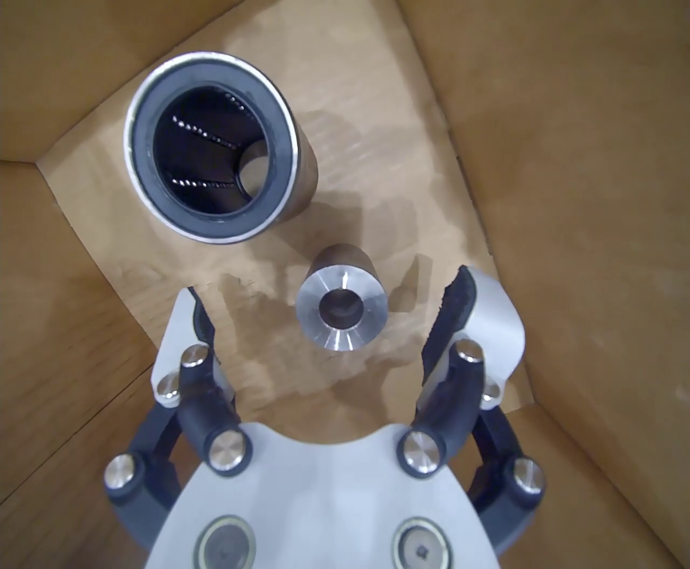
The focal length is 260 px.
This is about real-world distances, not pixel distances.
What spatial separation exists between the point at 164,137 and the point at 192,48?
8.8 centimetres

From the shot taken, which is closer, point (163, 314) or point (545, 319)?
point (545, 319)

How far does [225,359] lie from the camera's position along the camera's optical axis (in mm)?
168

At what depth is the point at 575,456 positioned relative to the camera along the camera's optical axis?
0.13 metres

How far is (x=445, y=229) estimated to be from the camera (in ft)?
0.46

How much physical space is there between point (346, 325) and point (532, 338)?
0.11 meters

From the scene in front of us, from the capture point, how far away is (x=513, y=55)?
0.07m

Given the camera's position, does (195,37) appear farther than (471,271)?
Yes

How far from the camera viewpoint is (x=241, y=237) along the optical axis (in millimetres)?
76

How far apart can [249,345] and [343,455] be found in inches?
4.77

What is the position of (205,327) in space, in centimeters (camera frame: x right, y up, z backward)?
(-4.9, -2.0, -9.6)

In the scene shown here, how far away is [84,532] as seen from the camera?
0.09 m

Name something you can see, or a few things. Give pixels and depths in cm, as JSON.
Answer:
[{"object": "small metal sleeve", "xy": [340, 312], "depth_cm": 10.8}, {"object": "larger black-lined metal cylinder", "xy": [212, 146], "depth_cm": 10.2}]

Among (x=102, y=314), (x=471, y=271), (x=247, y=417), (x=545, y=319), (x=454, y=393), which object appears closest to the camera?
(x=454, y=393)

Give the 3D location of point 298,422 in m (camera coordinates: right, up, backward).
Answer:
(-0.026, -0.106, -0.181)

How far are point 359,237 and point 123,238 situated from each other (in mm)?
138

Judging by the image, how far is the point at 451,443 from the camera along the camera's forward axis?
0.203 ft

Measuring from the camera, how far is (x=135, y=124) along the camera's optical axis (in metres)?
0.07
